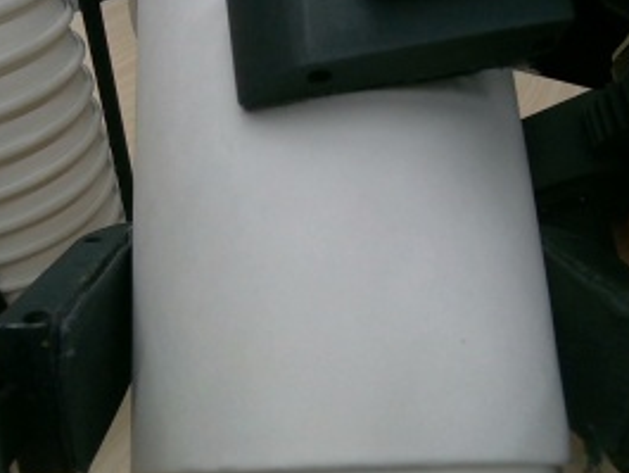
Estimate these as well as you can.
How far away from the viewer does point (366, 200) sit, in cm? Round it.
Point (366, 200) has a depth from the camera of 6 cm.
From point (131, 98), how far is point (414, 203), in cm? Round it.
Point (414, 203) lies at a distance from point (131, 98) of about 32 cm.
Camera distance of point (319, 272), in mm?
Measured from the camera, point (319, 272) is 62 mm away.
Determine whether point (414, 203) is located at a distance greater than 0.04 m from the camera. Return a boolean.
true
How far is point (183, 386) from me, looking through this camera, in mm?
In this image, the depth of point (183, 386) is roughly 65 mm.
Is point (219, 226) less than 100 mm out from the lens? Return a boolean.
true
